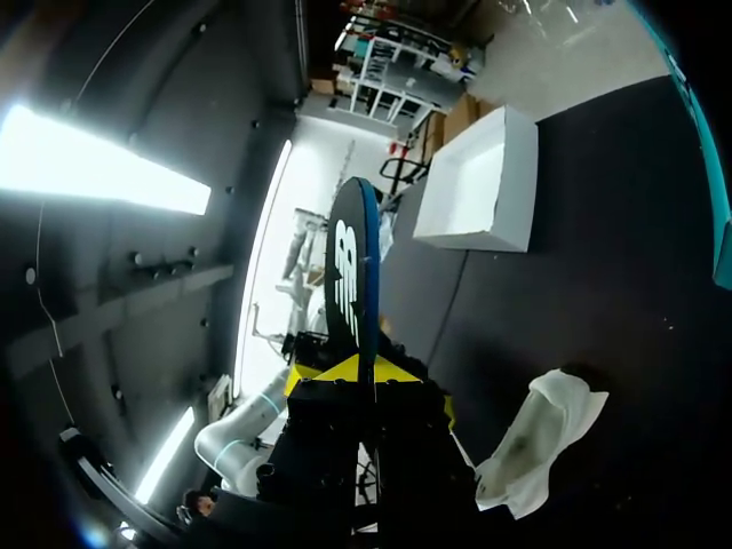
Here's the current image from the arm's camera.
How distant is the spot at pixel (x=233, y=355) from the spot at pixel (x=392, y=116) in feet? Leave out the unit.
20.6
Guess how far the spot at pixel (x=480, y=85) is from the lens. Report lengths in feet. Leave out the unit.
6.8
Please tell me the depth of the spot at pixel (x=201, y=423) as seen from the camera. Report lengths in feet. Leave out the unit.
9.3
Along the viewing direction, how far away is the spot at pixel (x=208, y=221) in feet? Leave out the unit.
12.0
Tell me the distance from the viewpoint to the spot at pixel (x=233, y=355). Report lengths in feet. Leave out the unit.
15.5
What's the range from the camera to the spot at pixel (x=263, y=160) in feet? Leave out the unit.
14.4
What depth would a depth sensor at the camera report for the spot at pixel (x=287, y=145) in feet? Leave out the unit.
14.3
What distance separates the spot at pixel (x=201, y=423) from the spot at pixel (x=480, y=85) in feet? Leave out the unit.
21.5
